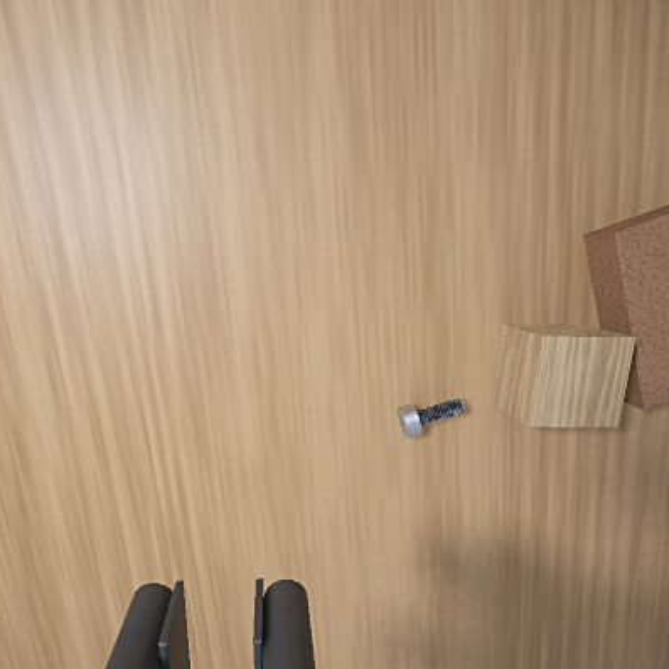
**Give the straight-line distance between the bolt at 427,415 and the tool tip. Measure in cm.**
Approximately 17.5 centimetres

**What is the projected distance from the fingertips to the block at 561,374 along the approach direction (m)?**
Approximately 0.127 metres

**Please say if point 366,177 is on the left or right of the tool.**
Right

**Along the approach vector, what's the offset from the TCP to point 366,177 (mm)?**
Approximately 166 millimetres

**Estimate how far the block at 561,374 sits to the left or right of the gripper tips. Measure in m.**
0.126 metres right

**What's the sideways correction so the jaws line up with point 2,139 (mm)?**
102 millimetres left

